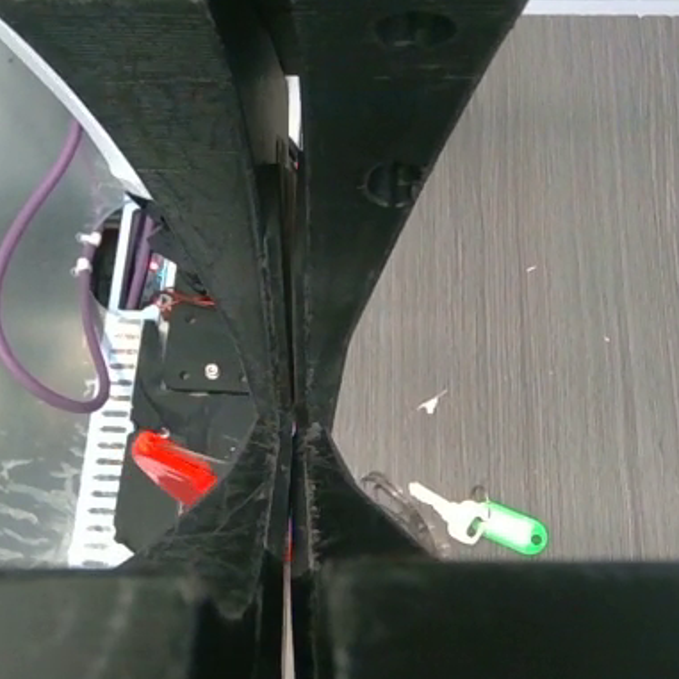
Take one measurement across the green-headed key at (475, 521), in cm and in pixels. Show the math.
Real size ≈ 7.2 cm
Edges: (433, 510), (547, 540)
Size in the image = √((547 - 433)² + (540 - 510)²) = 118 px
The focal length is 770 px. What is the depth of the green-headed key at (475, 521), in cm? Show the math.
Depth = focal length · real size / size in the image = 770 · 7.2 / 118 = 47.0 cm
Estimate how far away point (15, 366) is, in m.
0.53
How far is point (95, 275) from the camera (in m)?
0.56
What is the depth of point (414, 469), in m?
0.50
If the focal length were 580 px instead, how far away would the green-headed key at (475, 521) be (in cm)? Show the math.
Depth = focal length · real size / size in the image = 580 · 7.2 / 118 = 35.4 cm
